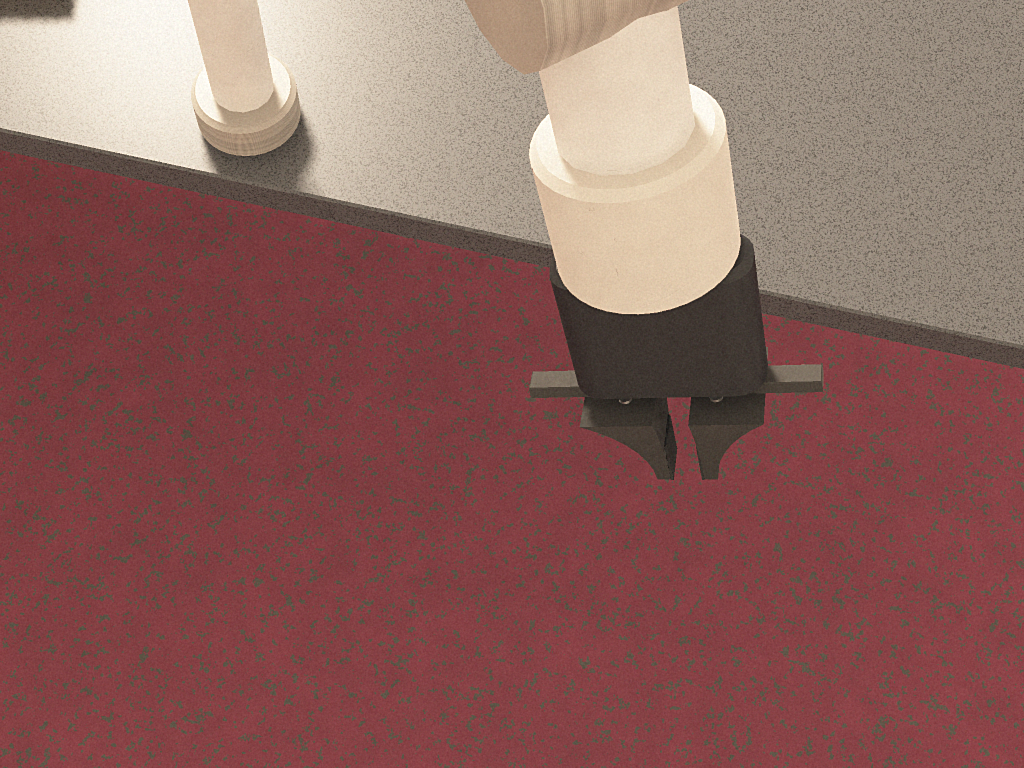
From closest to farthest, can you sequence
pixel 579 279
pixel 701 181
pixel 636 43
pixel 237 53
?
1. pixel 636 43
2. pixel 701 181
3. pixel 579 279
4. pixel 237 53

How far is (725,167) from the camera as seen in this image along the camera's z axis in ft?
1.484

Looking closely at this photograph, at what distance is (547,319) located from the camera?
1.912m

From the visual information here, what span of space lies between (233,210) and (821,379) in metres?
1.555

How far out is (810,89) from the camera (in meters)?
1.091

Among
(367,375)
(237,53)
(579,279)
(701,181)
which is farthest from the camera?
(367,375)

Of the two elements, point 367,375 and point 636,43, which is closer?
point 636,43

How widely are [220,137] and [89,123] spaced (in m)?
0.108

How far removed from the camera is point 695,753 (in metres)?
1.662

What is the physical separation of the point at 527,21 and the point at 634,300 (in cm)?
11.1

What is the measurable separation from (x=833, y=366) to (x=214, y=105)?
1087mm

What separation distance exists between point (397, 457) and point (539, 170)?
138.3 centimetres

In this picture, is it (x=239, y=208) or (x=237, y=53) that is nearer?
(x=237, y=53)

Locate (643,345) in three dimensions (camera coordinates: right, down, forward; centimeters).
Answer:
(4.7, -1.4, 50.9)

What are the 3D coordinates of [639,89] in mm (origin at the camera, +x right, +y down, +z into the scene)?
(37, -86, 419)

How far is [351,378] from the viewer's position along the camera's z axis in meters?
1.867

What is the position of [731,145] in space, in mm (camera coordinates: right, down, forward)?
(163, -178, 1066)

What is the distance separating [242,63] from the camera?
0.981 m

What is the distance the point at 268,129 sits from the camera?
3.372 ft

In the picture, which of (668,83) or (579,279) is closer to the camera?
(668,83)

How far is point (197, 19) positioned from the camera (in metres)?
0.947

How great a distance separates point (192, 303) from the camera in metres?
1.911

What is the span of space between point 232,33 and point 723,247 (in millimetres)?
580
